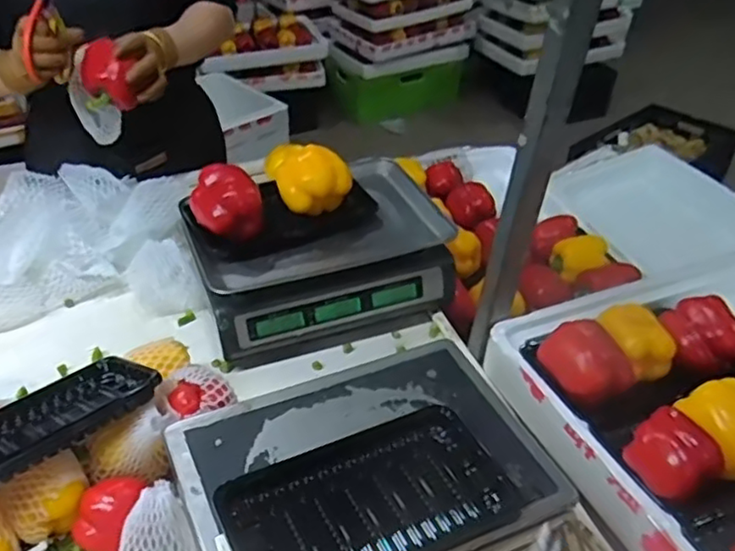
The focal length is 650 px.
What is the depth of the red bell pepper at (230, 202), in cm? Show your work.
Edge pixels: (225, 164), (226, 238)
Actual span ≈ 9.8 cm
Span in the image = √((226 − 225)² + (238 − 164)²) = 74 px
Depth = focal length × actual span / span in the image = 650 × 9.8 / 74 = 86.1 cm
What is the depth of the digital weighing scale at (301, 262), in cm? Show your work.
Edge pixels: (204, 288), (455, 224)
Actual span ≈ 36.2 cm
Span in the image = √((455 − 204)² + (288 − 224)²) = 259 px
Depth = focal length × actual span / span in the image = 650 × 36.2 / 259 = 90.8 cm
